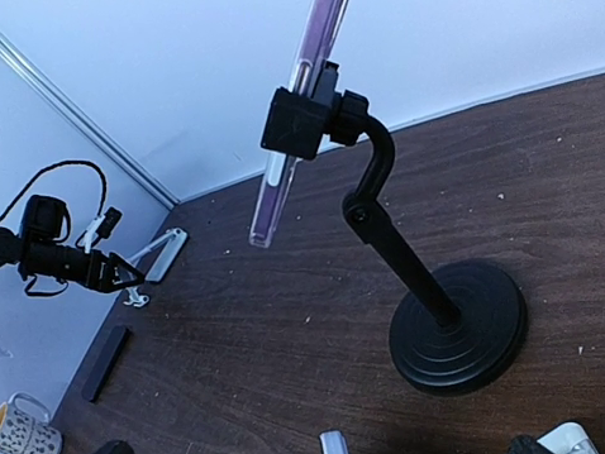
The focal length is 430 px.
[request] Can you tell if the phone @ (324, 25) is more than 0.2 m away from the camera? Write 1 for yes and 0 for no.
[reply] 0
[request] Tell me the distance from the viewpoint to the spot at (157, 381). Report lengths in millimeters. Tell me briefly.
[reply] Measured from the camera, the spot at (157, 381) is 539 mm away.
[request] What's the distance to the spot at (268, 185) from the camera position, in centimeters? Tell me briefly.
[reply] From the lens, the spot at (268, 185) is about 20.0 cm away.
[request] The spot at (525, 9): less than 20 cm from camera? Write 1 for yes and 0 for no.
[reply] 0
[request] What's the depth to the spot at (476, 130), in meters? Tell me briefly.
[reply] Seen from the camera, the spot at (476, 130) lies at a depth of 0.450 m.
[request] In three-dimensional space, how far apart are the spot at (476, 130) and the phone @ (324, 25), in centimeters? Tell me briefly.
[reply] The segment joining the spot at (476, 130) and the phone @ (324, 25) has a length of 34.7 cm.
